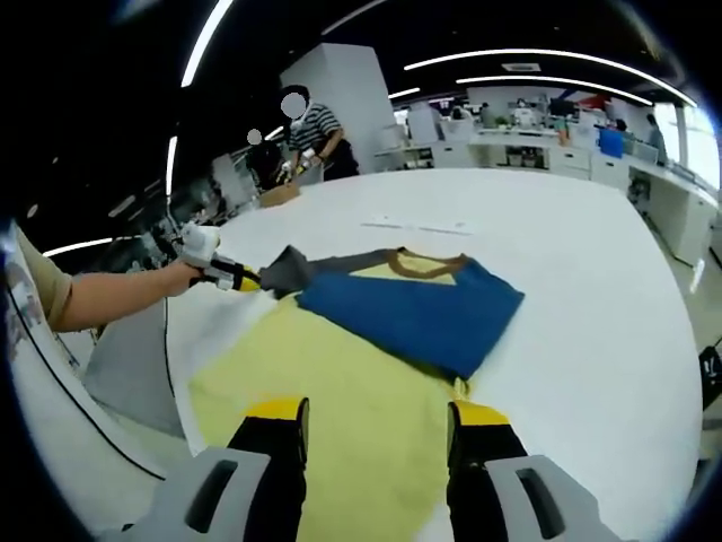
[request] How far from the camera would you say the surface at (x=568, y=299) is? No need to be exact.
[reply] Estimated at 23 cm.
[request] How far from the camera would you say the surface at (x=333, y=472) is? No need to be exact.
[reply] Estimated at 16 cm.
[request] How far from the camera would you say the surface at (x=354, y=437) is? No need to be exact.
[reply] Estimated at 18 cm.
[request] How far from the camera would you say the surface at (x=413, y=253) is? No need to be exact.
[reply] Estimated at 41 cm.
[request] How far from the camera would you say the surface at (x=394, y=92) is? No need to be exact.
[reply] Estimated at 417 cm.
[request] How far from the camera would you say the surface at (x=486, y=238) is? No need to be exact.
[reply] Estimated at 39 cm.
